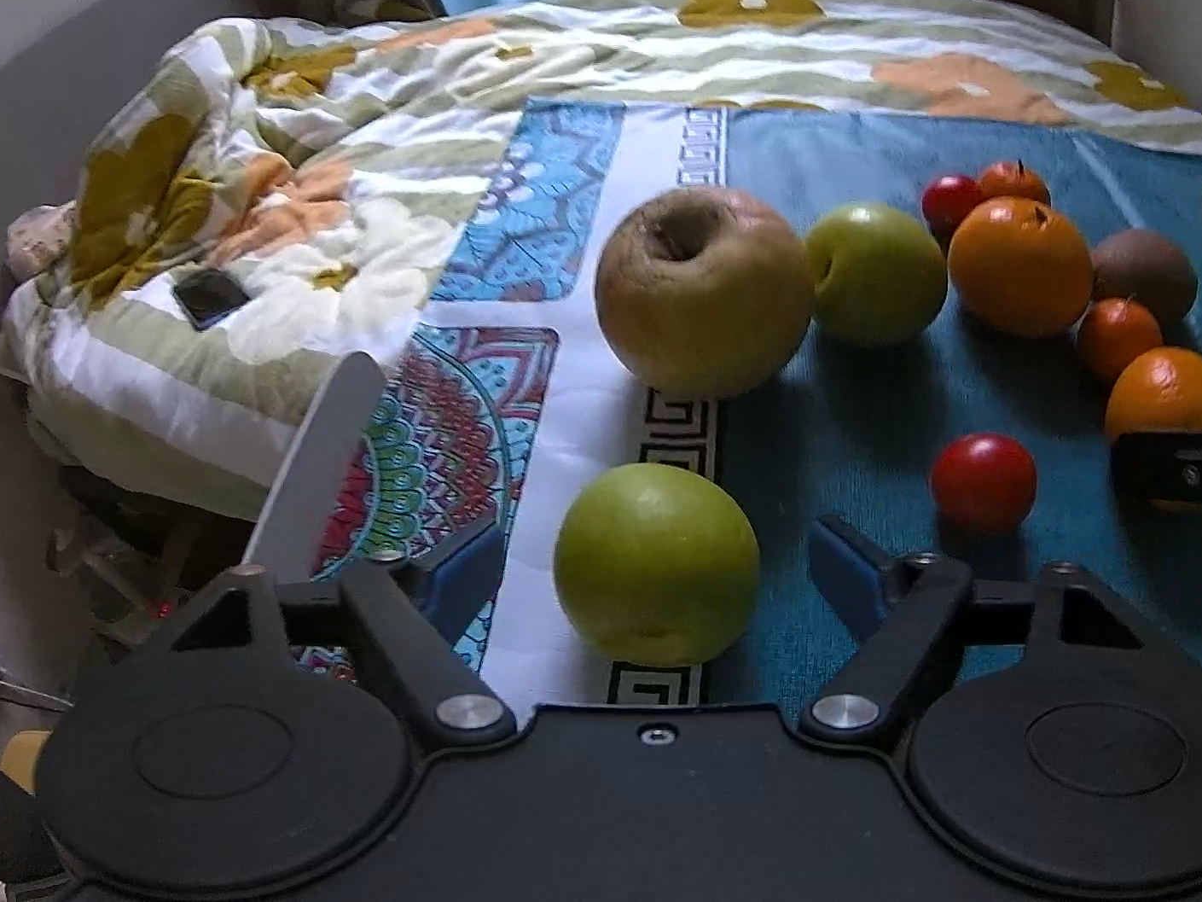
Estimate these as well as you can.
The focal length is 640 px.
In terms of distance from the viewer, the phone is, compared with the kiwi, farther.
With respect to the kiwi, the brownish apple is positioned to the left in the frame.
Which way the brownish apple moves to reach the phone, left or right in the image: left.
